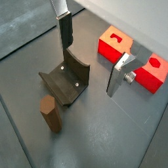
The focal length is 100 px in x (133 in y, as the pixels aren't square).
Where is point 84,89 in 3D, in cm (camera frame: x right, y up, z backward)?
(0.7, -1.4, -33.4)

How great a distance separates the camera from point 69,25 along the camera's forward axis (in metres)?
0.15

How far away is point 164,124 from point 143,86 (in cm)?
10.6

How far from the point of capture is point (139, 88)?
34.0cm

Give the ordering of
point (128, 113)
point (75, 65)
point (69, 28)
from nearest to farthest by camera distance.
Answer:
1. point (69, 28)
2. point (128, 113)
3. point (75, 65)

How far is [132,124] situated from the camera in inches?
11.29

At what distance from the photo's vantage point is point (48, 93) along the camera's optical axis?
1.077 ft

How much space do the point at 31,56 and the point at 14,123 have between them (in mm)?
200

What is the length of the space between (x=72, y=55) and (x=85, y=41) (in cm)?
14.5

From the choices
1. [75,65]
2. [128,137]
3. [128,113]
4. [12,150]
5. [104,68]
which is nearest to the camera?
[12,150]

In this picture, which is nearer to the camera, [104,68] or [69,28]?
[69,28]

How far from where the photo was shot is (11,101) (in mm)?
315

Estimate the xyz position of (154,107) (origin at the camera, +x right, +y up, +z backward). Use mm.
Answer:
(222, -55, -310)

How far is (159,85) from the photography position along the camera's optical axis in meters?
0.30

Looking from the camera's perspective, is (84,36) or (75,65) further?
(84,36)

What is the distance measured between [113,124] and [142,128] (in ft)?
0.27

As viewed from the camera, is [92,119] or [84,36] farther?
[84,36]

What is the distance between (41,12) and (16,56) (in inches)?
7.18

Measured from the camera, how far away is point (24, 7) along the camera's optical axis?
1.384 ft

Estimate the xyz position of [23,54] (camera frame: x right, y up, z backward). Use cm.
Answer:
(-23.5, 8.9, -40.6)

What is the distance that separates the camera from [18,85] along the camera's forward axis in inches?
13.38

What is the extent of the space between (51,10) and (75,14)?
0.13 meters

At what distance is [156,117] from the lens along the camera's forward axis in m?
0.30
